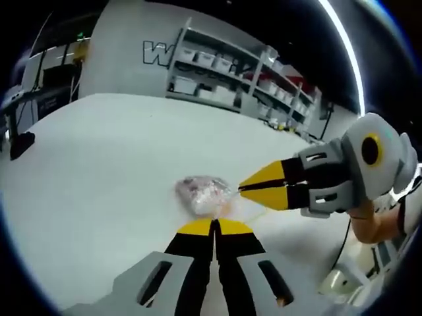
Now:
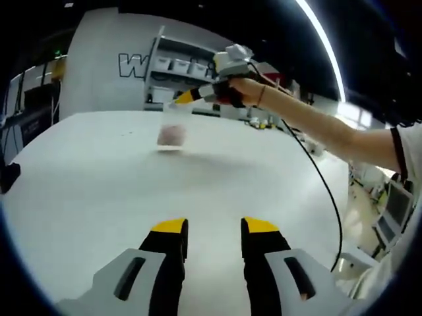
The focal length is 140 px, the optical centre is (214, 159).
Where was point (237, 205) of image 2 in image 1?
hidden
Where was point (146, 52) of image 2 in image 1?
[171, 42]
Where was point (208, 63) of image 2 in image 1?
[232, 59]
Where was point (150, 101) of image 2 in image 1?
[172, 90]
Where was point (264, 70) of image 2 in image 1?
[288, 72]
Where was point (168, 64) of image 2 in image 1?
[193, 55]
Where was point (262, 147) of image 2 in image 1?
[277, 149]
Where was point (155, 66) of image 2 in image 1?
[180, 56]
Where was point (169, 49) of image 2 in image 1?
[194, 41]
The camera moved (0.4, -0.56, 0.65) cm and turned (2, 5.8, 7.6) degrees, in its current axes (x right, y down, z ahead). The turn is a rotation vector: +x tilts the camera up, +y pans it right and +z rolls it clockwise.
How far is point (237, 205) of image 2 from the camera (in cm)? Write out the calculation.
Match in image 1: hidden, so can't triangulate
Depth by eye ~ 21.9 cm
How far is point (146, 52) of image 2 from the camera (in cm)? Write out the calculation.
Match in image 1: (171, 42)
Lens distortion: too large to triangulate
Depth by eye ~ 176.8 cm
